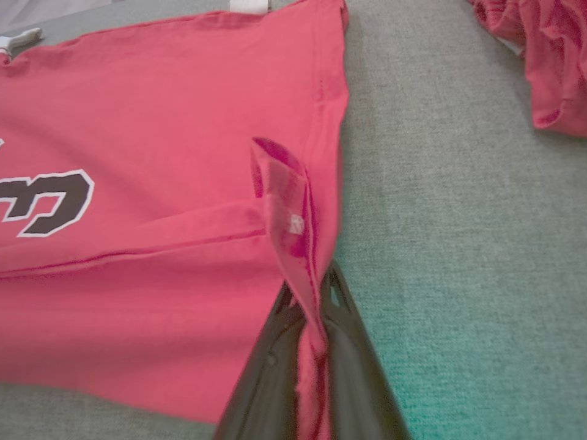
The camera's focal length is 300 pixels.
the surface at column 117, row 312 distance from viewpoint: 0.118 m
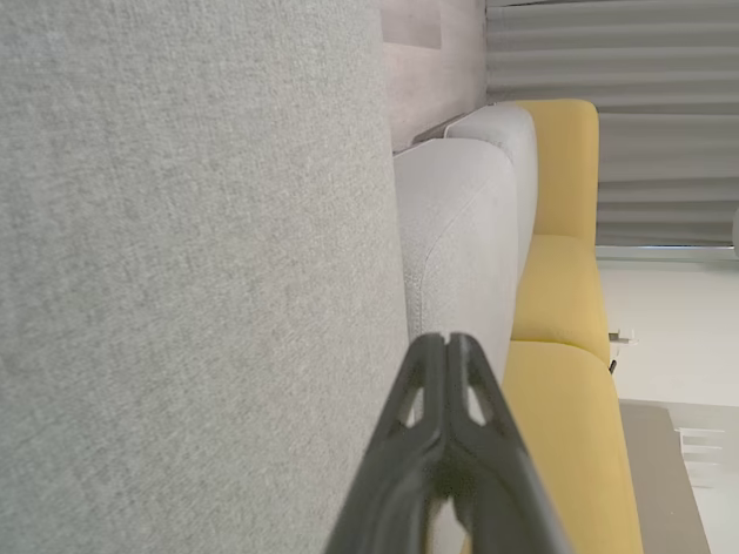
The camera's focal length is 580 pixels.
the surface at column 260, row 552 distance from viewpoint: 0.204 m
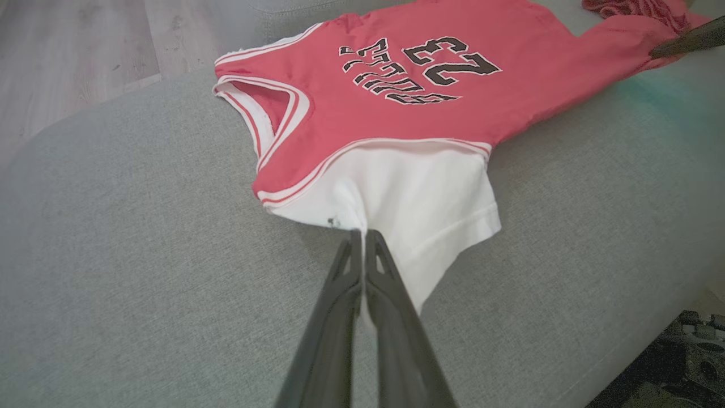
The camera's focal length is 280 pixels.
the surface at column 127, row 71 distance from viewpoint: 0.961 m
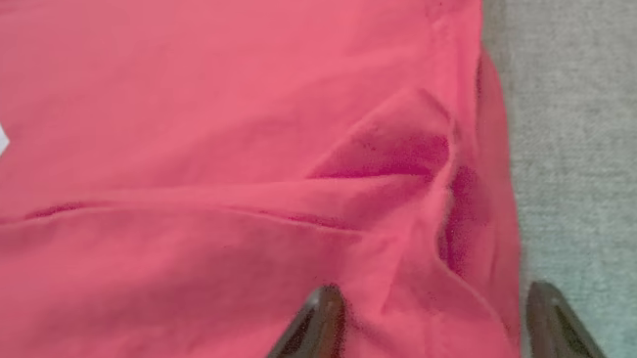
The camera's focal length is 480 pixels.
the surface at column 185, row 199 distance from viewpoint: 0.116 m
